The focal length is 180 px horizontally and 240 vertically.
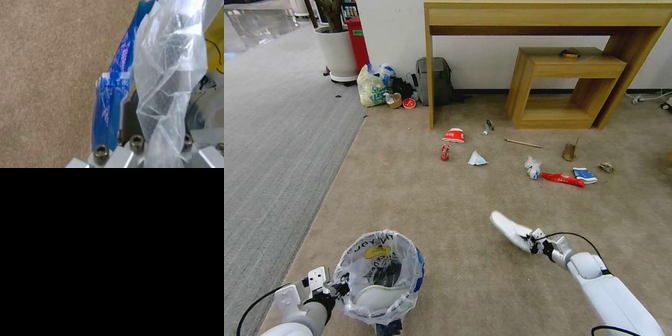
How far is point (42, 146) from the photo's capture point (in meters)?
0.35

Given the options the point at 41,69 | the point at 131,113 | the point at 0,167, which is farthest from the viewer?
the point at 41,69

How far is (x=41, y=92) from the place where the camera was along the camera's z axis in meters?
0.38

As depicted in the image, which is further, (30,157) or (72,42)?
(72,42)

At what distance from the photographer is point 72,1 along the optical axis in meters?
0.45

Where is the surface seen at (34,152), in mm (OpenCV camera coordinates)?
(-147, 98, 346)

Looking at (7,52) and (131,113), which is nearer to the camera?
(131,113)

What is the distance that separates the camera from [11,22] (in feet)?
1.37

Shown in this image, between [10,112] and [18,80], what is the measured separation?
0.05m

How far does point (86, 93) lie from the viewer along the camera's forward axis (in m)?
0.39

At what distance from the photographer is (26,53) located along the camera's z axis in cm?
40.1

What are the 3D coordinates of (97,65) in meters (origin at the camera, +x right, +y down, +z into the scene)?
(-0.031, -0.030, 0.408)

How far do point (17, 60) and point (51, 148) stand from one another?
159mm

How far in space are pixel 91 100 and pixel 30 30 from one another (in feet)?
0.59

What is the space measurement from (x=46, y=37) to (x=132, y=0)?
22.3 centimetres

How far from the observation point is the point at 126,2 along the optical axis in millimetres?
463

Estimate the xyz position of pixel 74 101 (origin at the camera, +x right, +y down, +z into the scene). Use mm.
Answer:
(-77, 28, 381)

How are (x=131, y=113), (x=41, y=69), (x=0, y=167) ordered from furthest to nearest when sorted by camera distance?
(x=41, y=69) → (x=0, y=167) → (x=131, y=113)

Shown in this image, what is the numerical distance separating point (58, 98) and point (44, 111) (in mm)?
33

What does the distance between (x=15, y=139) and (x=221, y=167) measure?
0.36 meters

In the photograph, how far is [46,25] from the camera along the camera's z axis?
425 mm

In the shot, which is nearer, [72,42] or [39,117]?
[39,117]

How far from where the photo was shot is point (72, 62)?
406mm
